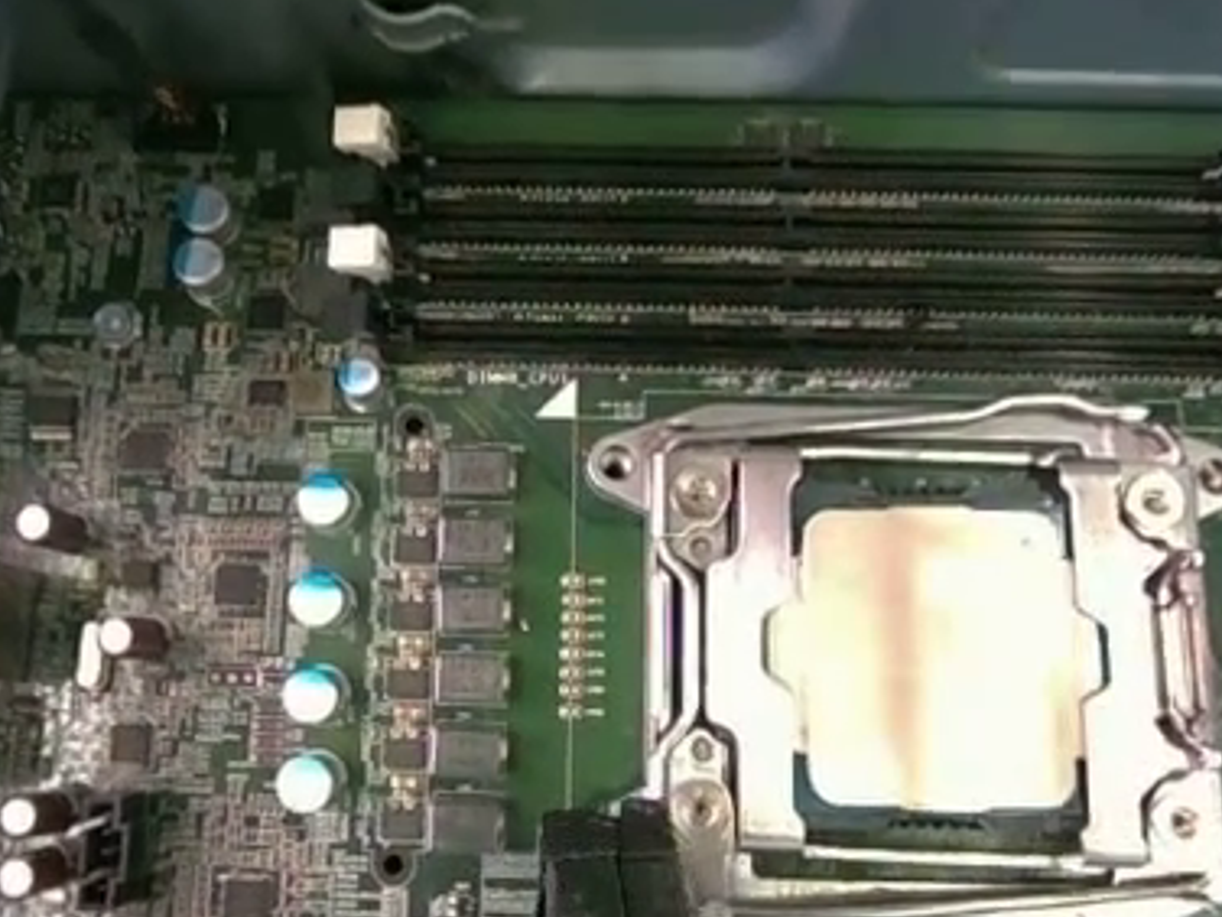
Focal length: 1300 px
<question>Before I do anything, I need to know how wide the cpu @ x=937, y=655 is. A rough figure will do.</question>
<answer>5 cm</answer>
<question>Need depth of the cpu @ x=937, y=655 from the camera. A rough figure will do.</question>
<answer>19 cm</answer>
